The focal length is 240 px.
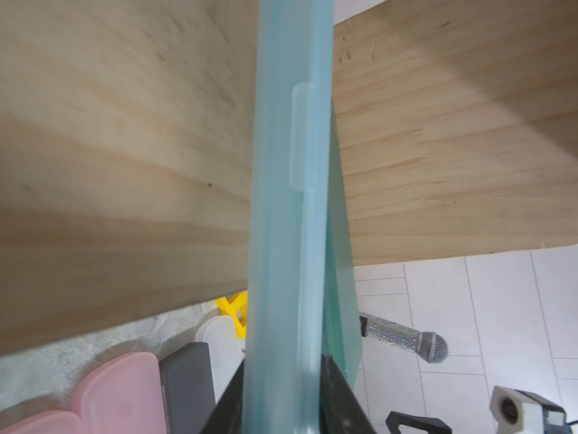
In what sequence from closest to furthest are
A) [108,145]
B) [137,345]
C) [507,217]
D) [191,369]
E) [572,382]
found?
[108,145] → [507,217] → [137,345] → [191,369] → [572,382]

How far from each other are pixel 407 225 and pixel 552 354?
23.82 inches

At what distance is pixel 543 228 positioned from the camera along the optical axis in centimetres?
14.6

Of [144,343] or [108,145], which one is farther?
[144,343]

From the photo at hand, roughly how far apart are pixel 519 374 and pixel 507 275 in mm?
195

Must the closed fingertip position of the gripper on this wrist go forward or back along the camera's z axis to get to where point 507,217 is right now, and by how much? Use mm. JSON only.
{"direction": "forward", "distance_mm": 60}

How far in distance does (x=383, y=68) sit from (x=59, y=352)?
34.0 cm

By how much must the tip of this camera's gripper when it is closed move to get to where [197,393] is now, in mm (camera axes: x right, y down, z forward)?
(-113, 150, 198)

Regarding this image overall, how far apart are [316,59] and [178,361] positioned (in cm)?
32.6

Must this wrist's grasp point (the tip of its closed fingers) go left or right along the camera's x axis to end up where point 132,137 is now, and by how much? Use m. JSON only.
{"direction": "left", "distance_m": 0.036}

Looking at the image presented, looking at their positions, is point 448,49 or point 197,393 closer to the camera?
point 448,49

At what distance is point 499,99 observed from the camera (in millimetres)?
161

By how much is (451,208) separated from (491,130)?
52 millimetres

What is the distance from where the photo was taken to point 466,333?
538mm

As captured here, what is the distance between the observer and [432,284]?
1.869 ft

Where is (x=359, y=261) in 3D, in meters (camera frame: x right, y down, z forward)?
(0.055, 0.033, 0.188)

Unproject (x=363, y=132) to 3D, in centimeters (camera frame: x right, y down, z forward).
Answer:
(5.9, -6.2, 19.5)

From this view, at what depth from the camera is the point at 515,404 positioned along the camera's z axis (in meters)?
0.24

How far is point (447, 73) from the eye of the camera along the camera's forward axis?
0.574 feet

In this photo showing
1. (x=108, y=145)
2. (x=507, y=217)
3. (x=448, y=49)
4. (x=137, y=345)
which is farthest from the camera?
(x=137, y=345)

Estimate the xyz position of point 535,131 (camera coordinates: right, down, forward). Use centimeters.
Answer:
(15.2, -4.9, 15.2)

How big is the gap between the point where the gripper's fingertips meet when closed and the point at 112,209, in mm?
79

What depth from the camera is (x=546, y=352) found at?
48.6cm

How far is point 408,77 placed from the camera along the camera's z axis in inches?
7.28

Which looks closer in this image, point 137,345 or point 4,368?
point 4,368

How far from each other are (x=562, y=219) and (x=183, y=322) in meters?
0.37

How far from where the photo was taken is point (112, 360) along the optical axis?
23.1cm
